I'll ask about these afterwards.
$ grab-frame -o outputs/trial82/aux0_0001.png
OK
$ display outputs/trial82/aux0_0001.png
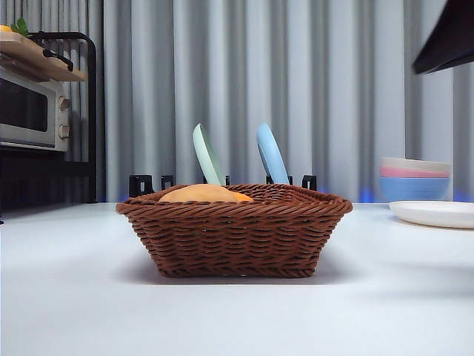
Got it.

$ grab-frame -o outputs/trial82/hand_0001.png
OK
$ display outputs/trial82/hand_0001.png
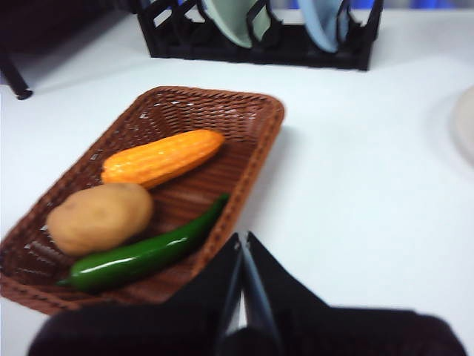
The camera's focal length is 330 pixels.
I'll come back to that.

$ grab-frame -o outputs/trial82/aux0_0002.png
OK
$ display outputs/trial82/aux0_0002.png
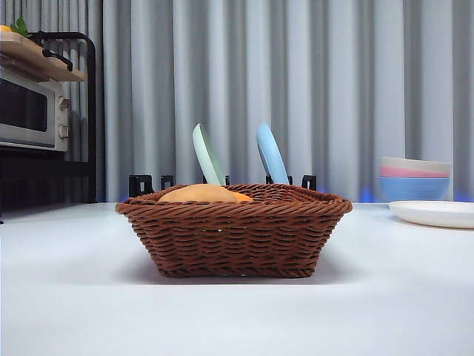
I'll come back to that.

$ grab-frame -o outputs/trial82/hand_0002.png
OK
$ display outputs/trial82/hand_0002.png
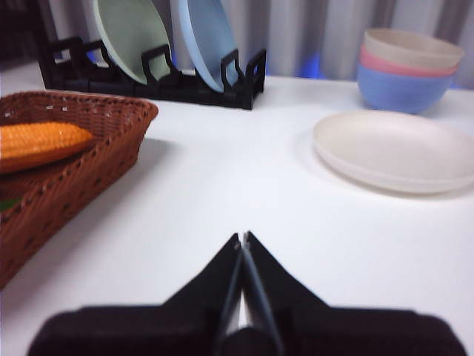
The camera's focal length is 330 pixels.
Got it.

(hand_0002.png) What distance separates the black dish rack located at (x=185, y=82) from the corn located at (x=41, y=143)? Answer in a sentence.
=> The estimated distance from the corn located at (x=41, y=143) to the black dish rack located at (x=185, y=82) is 379 mm.
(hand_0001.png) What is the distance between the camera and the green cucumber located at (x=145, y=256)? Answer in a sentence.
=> The estimated depth of the green cucumber located at (x=145, y=256) from the camera is 291 mm.
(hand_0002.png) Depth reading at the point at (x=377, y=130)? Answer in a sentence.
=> The point at (x=377, y=130) has a depth from the camera of 490 mm.
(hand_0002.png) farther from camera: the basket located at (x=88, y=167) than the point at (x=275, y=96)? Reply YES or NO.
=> NO
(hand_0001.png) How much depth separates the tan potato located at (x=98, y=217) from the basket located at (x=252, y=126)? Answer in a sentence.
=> Behind the tan potato located at (x=98, y=217), at a greater camera distance, sits the basket located at (x=252, y=126), by 130 mm.
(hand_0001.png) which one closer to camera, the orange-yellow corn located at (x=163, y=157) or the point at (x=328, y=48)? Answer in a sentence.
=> In the comparison between the orange-yellow corn located at (x=163, y=157) and the point at (x=328, y=48), the closer to the camera is the orange-yellow corn located at (x=163, y=157).
